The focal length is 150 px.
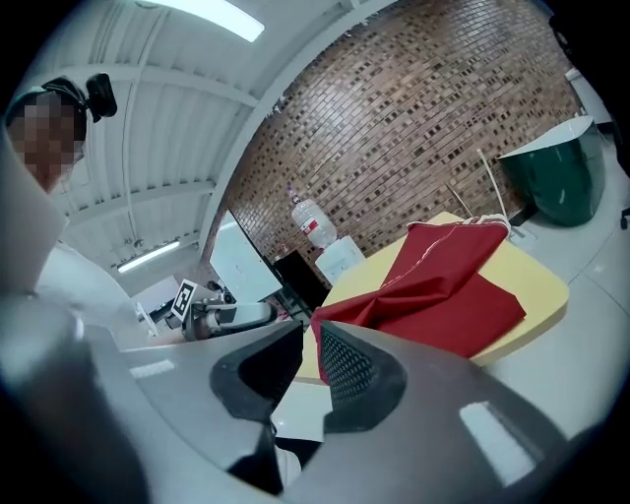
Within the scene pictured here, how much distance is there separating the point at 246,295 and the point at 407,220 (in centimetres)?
191.6

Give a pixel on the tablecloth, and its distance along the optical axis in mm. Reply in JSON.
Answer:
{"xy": [438, 286], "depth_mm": 229}

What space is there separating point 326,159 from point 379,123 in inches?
22.68

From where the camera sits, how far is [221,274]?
6.092 ft

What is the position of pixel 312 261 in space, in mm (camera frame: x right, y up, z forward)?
(-7, -159, 1787)

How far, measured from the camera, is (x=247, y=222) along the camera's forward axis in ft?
6.769

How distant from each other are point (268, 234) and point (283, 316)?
1.094m

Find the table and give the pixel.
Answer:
[538, 281]

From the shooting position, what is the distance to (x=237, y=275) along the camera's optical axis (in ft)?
5.226

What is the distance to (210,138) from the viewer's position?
148.7 cm

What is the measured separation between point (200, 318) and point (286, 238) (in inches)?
66.04

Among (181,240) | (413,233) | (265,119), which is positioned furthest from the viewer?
(181,240)

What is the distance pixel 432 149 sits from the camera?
0.867 m

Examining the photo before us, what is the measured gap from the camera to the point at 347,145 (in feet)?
3.792

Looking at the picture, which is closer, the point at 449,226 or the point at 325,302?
the point at 449,226

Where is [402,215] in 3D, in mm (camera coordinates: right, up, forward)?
(784, 291, 1181)

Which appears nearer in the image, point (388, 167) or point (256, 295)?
point (388, 167)

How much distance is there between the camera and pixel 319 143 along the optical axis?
125.1cm

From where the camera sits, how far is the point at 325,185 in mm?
1389
